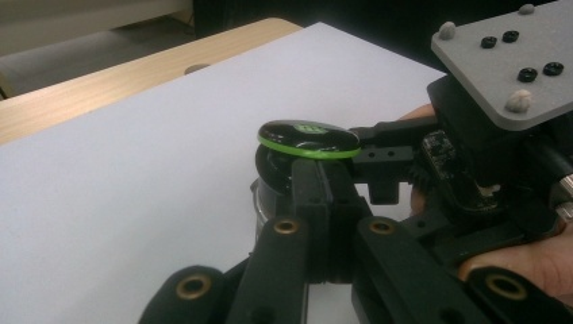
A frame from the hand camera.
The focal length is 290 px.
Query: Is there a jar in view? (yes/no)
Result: yes
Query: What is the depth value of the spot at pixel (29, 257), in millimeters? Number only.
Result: 181
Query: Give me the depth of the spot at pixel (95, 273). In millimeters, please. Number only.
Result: 179
